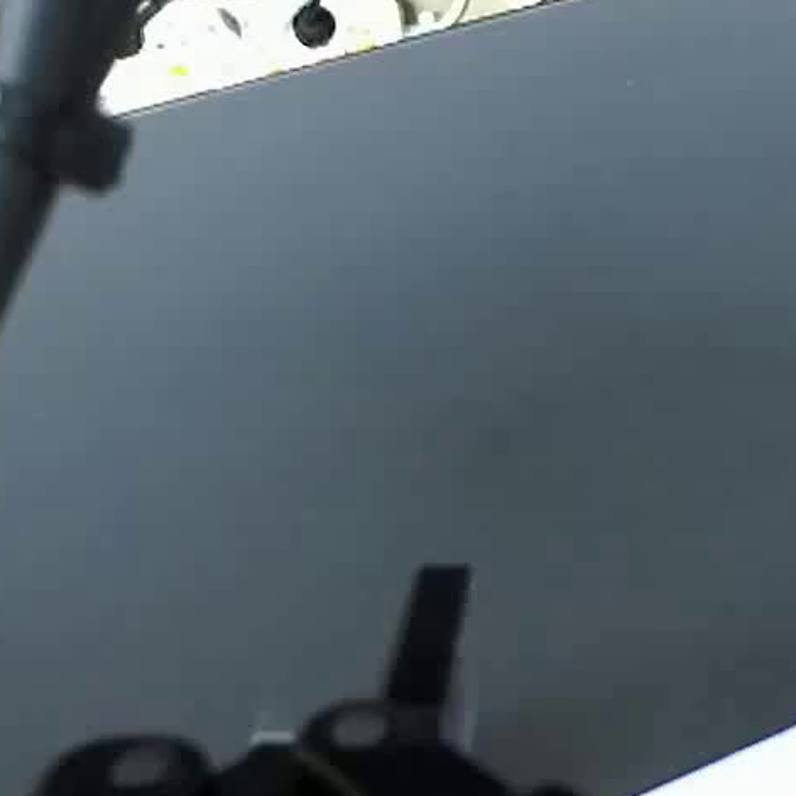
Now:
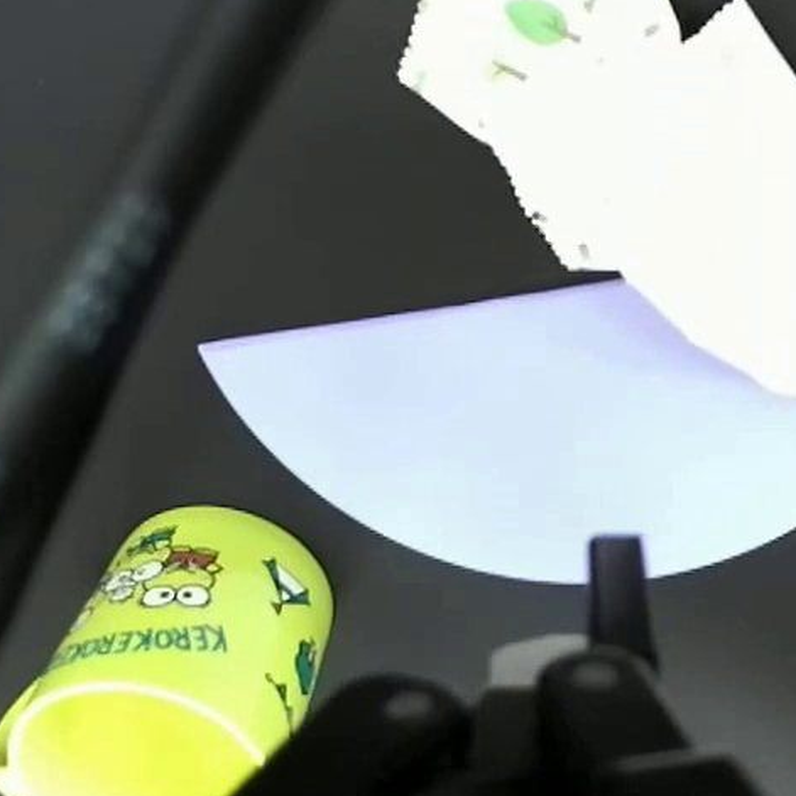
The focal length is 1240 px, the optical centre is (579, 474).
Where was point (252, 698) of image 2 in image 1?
out of view
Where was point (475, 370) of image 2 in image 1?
out of view
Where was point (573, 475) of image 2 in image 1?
out of view
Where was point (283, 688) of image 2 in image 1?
out of view
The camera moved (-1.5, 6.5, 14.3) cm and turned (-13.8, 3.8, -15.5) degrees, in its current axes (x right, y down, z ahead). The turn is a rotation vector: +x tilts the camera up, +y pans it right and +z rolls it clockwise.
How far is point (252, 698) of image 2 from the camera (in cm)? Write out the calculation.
Same point in image 1: out of view, so can't triangulate
Estimated depth ≈ 40.4 cm
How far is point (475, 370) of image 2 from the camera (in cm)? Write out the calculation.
Same point in image 1: out of view, so can't triangulate
Estimated depth ≈ 42.5 cm
